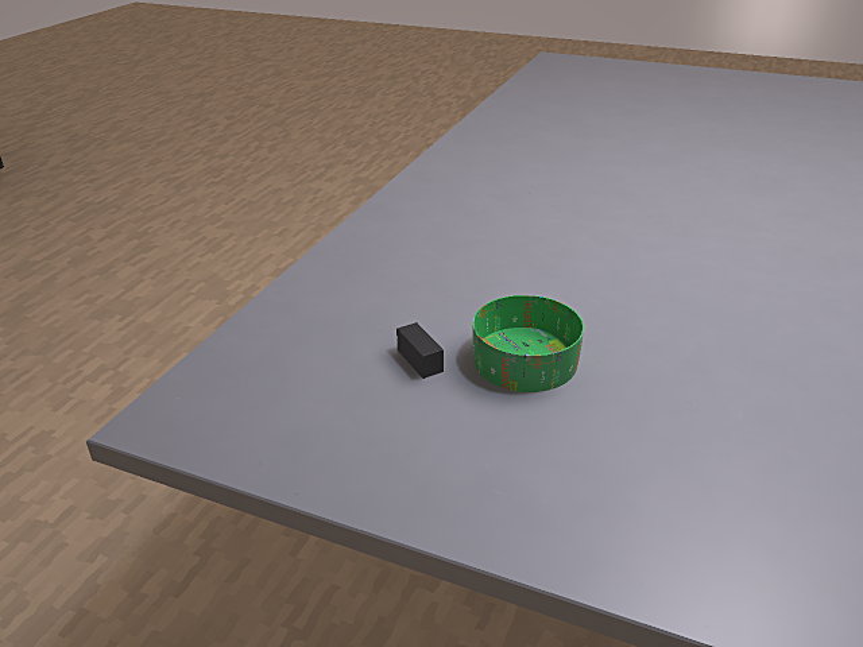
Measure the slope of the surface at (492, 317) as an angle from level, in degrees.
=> 88
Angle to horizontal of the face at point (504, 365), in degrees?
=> 88
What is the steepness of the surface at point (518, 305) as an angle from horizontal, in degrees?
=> 89
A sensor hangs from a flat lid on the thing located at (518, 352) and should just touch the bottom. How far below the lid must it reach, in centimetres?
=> 4
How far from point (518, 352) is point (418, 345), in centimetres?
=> 12
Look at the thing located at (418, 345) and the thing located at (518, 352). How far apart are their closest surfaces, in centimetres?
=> 4
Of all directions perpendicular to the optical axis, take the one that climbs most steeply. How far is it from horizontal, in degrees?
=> 57
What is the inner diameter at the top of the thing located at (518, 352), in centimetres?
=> 12
